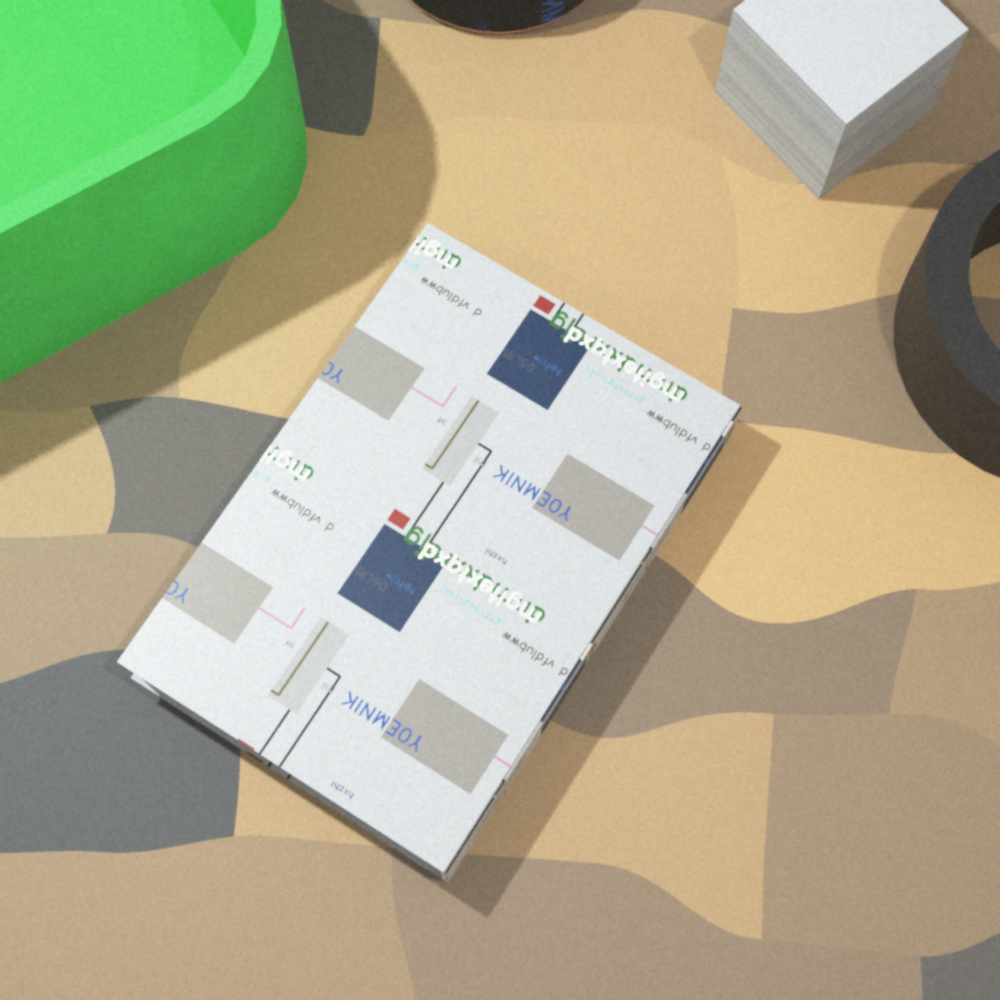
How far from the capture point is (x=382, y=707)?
1.869 ft

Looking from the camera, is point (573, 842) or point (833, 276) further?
point (833, 276)

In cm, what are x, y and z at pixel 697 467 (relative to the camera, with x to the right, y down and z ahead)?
(6.1, -1.0, 59.3)

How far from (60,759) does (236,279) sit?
16.7 cm

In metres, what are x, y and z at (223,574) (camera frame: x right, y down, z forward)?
(-0.084, 0.023, 0.582)

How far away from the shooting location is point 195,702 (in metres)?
0.57

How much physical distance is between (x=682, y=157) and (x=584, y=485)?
0.433ft

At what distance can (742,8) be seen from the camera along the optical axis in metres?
0.61

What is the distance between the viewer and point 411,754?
565mm

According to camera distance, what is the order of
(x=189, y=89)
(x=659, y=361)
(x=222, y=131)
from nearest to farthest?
(x=222, y=131), (x=659, y=361), (x=189, y=89)

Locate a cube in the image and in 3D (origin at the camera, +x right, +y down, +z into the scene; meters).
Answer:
[835,77], at (0.105, -0.133, 0.601)

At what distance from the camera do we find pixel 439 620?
22.74 inches

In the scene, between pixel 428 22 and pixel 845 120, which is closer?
pixel 845 120

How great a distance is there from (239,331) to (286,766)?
0.15 m

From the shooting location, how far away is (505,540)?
1.920ft

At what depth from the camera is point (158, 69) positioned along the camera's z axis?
65.6cm

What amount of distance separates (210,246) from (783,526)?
20.6cm

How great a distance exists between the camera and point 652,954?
572 mm
